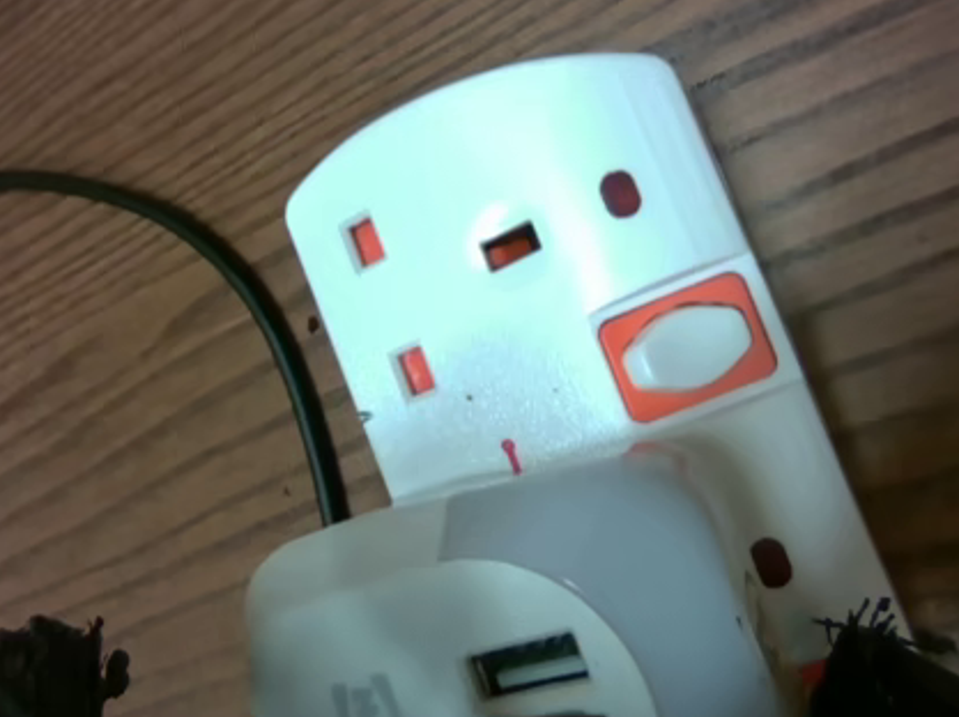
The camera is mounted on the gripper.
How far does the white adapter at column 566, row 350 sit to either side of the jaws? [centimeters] I'd say 1.5cm right.
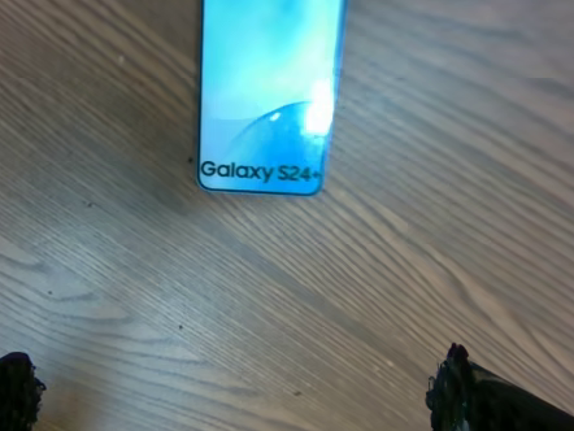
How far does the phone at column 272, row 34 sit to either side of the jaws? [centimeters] I'd say 1.6cm right.
